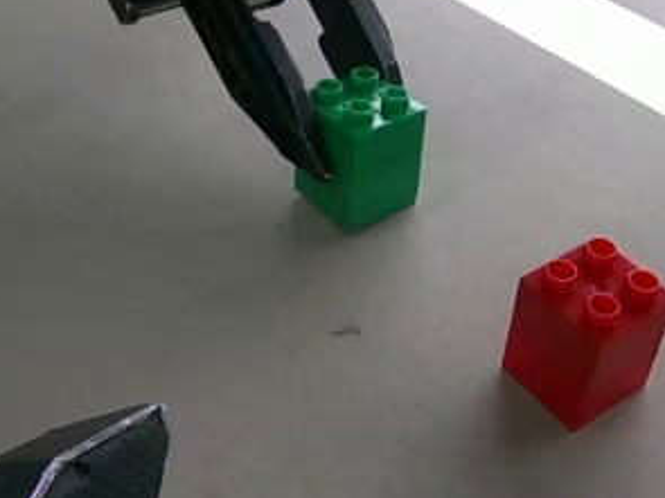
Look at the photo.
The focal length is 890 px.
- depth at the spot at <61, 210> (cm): 31.1
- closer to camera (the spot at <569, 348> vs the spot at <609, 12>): spot at <569, 348>
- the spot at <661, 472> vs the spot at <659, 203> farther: spot at <659, 203>
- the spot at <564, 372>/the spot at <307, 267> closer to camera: spot at <564, 372>
